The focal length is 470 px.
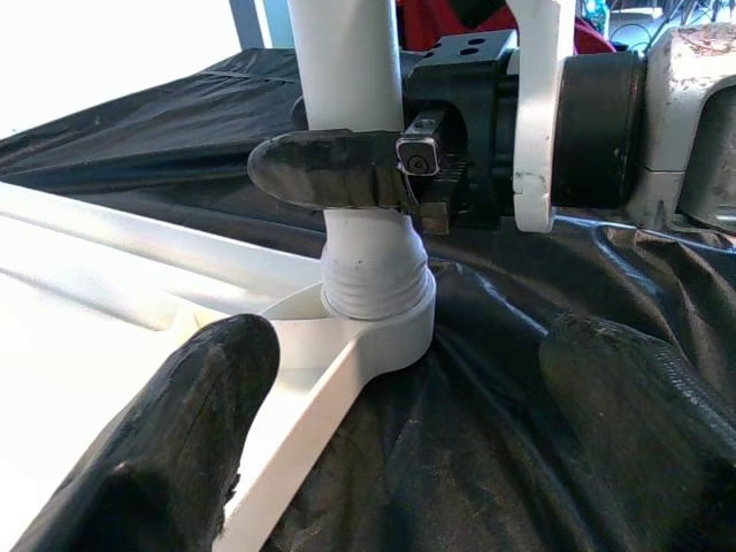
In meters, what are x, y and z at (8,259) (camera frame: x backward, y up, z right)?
(-0.300, 0.014, -0.236)

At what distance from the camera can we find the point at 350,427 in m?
0.189

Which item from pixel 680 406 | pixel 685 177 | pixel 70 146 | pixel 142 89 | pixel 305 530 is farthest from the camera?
pixel 142 89

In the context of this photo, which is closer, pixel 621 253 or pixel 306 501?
pixel 306 501

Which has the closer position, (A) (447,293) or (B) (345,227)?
(B) (345,227)

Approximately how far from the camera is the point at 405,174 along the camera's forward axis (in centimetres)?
13.7

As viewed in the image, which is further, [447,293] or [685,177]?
[447,293]

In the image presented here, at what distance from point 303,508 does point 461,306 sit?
4.66 inches

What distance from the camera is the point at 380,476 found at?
17.1 cm

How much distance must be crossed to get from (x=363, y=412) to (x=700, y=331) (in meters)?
0.167

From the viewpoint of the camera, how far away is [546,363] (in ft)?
0.319

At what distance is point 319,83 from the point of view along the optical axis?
150mm

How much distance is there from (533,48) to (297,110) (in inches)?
3.48

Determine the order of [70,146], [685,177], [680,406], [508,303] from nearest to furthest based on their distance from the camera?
[680,406] < [685,177] < [508,303] < [70,146]

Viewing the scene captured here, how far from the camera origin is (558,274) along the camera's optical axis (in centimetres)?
24.9

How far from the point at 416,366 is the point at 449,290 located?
49 mm

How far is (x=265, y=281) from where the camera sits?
0.828ft

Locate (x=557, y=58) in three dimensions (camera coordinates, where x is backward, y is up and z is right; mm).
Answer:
(-115, 56, 48)

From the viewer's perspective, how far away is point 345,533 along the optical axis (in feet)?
0.513

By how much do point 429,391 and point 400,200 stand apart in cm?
9.0

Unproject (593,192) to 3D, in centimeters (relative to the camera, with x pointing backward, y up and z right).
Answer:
(-13.2, 2.5, 6.5)

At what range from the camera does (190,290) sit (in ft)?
0.870

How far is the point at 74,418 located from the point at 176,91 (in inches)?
24.12
